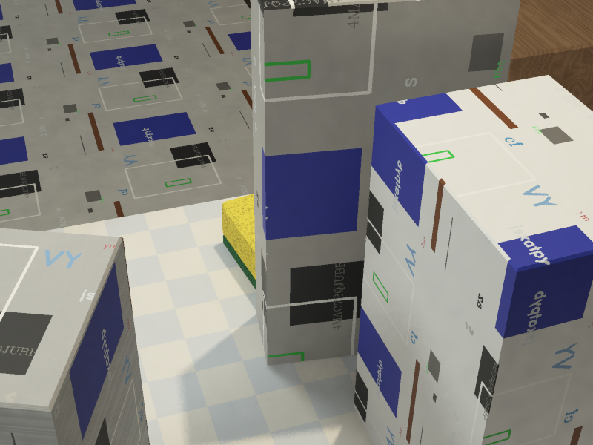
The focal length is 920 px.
Looking at pixel <537, 219> and pixel <342, 165>, what sits nearer the lens is pixel <537, 219>.
The z-distance from the camera to pixel <548, 27> is 119.4cm.
Of pixel <121, 292> and pixel <112, 15>, the one with the larger depth is pixel <112, 15>.
Between pixel <78, 252> and pixel <399, 406>, the nearer to the camera turns out to be pixel <78, 252>.
The real-world distance between pixel <399, 406> and pixel <342, 165> is approximately 9.8cm.
Pixel <121, 292> and pixel <112, 15> sit about 254.4cm from each other.
